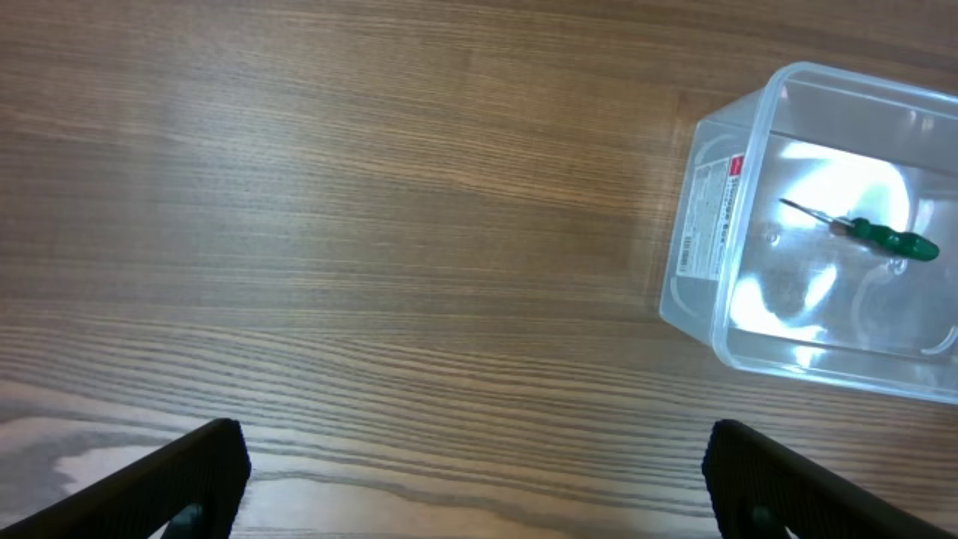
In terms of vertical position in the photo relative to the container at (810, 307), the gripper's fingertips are further down.
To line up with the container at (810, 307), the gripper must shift right.
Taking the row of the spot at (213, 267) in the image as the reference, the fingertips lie below it.
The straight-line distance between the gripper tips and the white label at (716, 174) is 303 mm.
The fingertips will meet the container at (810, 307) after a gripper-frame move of 276 mm to the right, 132 mm down and 278 mm forward.
